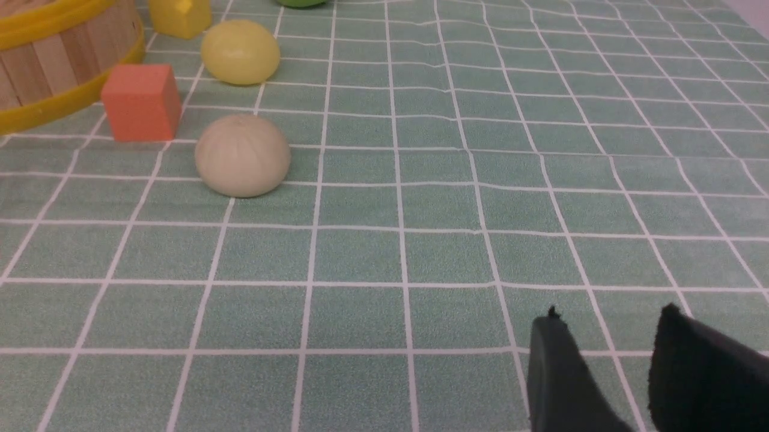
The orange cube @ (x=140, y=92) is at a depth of 329 mm.
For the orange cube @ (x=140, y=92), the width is 47 mm.
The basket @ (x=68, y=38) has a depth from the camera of 344 mm.
